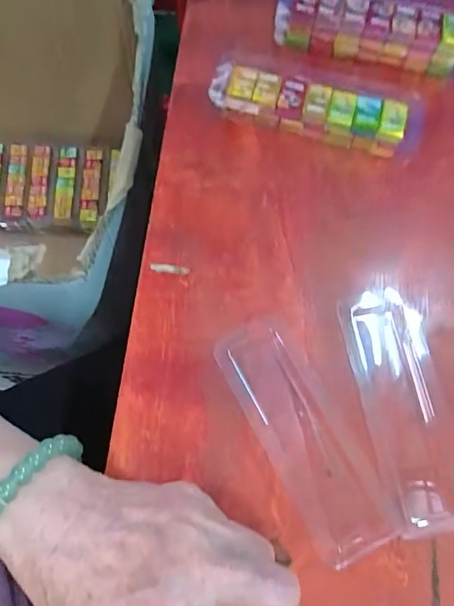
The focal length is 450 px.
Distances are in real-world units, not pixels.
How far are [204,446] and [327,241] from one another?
151 mm

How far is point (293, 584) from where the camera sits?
0.593ft

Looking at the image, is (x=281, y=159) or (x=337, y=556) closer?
(x=337, y=556)

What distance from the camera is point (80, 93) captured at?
68.7 centimetres

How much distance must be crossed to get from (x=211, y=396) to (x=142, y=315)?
0.07m

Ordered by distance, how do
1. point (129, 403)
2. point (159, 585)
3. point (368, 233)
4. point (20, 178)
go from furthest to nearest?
point (20, 178) > point (368, 233) > point (129, 403) > point (159, 585)

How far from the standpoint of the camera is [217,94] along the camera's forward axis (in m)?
0.32

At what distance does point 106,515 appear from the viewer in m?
0.19

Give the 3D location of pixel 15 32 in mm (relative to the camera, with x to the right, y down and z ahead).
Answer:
(-265, -327, 606)

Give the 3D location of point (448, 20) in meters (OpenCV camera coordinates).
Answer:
(0.146, -0.184, 0.345)

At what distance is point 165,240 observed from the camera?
301 millimetres

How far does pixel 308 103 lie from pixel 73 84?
1.555ft

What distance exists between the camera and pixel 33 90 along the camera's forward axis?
683 millimetres

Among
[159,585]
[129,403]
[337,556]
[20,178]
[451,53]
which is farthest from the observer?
[20,178]

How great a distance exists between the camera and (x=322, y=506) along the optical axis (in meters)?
0.23

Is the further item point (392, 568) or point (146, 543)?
point (392, 568)

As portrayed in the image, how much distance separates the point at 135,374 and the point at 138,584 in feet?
0.40

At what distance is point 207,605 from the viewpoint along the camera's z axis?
0.545 feet

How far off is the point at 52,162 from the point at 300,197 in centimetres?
51.6

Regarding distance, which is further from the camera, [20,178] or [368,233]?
[20,178]

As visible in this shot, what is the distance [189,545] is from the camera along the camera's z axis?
17.7 cm

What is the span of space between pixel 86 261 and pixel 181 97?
13.6 cm

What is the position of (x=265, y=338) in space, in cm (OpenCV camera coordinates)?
(2.2, 2.3, 27.1)
